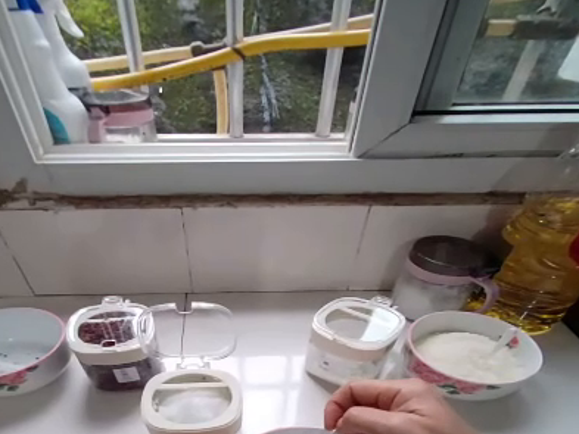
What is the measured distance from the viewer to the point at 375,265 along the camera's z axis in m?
0.578

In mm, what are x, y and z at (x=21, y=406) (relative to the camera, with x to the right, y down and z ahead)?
(-253, 225, 368)

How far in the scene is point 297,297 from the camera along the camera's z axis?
1.814 feet

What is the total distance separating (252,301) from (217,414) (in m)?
0.257

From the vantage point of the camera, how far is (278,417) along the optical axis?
38.6 cm

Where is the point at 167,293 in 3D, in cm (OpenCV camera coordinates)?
(-15.2, 12.1, 56.2)

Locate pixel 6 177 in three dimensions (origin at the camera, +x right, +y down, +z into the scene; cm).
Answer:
(-28.6, -5.3, 49.1)

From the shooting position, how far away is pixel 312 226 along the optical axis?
540mm

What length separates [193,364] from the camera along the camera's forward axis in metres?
0.339

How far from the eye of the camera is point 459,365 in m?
0.400

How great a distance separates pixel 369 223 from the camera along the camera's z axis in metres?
0.549

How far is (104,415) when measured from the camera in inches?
13.94

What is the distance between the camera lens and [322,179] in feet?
1.766
